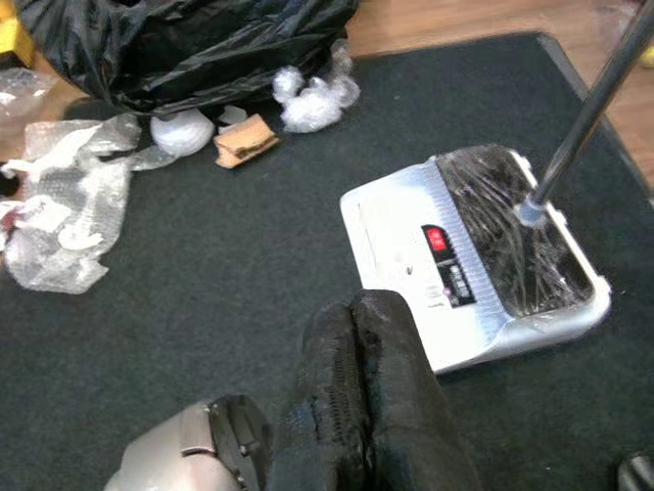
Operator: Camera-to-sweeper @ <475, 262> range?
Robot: 44.2 cm
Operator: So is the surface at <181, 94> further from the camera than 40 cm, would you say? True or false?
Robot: True
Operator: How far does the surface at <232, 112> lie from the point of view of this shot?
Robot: 67.7 cm
